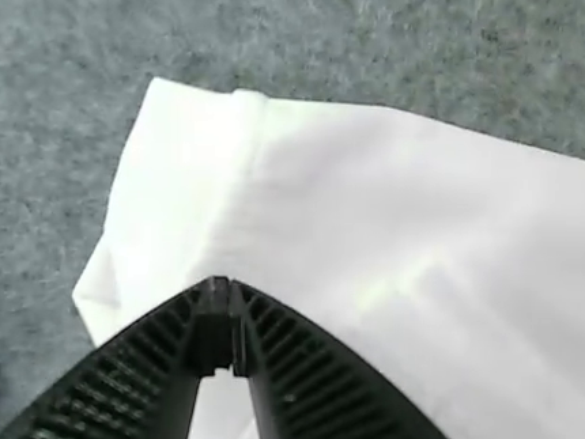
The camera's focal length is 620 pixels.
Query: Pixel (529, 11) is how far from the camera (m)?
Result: 0.151 m
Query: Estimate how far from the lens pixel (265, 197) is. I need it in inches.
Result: 5.7 in
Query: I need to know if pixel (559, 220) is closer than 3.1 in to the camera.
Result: no
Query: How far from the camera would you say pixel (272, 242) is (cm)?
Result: 14.8 cm
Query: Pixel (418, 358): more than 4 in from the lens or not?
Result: yes
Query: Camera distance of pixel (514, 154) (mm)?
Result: 153 mm
